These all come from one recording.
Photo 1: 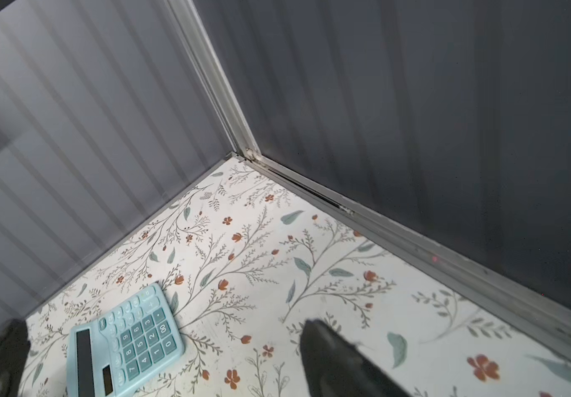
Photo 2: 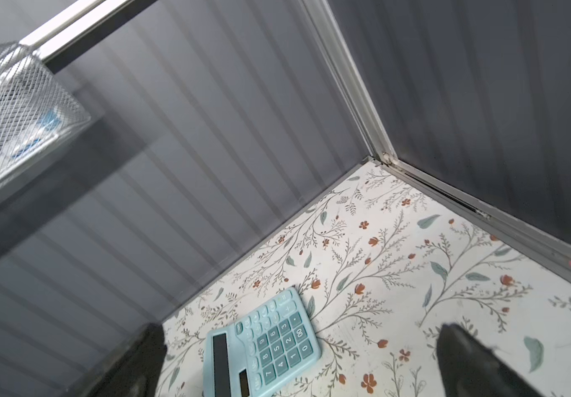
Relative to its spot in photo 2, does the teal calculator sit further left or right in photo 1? Left.
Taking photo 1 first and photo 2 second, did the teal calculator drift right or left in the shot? Right.
